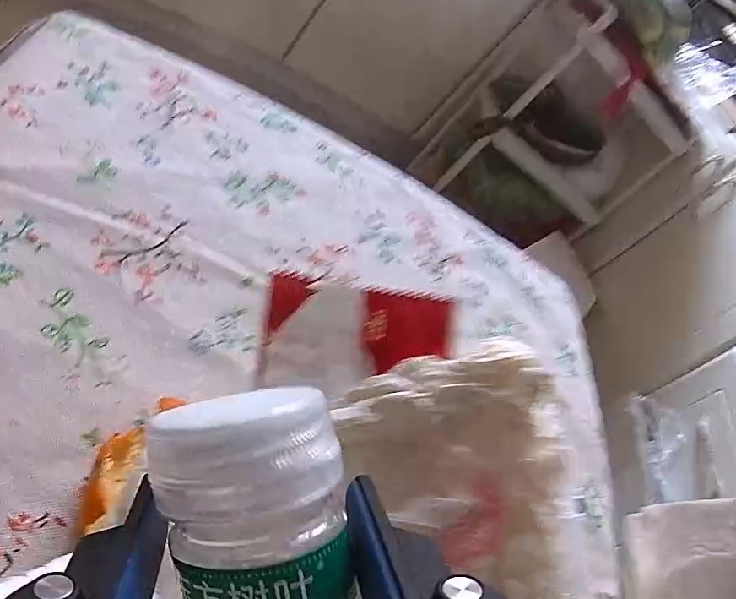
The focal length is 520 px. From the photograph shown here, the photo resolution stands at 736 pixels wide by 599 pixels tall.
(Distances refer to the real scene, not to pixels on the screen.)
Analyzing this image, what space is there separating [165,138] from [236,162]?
0.143 ft

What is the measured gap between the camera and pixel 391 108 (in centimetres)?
119.6

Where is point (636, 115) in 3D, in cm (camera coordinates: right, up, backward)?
(64.2, 43.1, -104.3)

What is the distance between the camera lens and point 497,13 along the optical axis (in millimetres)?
987

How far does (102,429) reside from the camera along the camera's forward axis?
16.6cm

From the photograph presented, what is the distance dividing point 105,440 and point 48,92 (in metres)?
0.190

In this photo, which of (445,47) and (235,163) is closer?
(235,163)

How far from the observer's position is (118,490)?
0.140 meters

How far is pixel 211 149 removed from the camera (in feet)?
0.913

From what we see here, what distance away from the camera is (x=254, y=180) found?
0.944 feet

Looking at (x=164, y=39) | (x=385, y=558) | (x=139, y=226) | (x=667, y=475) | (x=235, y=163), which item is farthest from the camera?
(x=164, y=39)

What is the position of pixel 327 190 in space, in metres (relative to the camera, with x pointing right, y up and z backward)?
(-0.024, 0.069, -0.325)

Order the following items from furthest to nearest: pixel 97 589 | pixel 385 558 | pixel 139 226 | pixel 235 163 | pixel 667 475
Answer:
pixel 667 475 → pixel 235 163 → pixel 139 226 → pixel 385 558 → pixel 97 589

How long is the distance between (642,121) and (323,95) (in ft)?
2.490

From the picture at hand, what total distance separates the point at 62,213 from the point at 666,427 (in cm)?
91.2

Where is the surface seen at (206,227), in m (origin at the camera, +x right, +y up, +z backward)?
(-0.078, 0.036, -0.247)

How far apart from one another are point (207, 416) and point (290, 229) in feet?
0.672

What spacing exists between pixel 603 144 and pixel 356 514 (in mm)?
1135

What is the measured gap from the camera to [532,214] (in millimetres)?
1110

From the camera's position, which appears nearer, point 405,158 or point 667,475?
point 667,475

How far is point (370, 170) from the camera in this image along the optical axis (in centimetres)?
37.1

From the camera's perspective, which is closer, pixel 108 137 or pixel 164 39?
pixel 108 137

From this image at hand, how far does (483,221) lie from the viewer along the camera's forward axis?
1.114 m
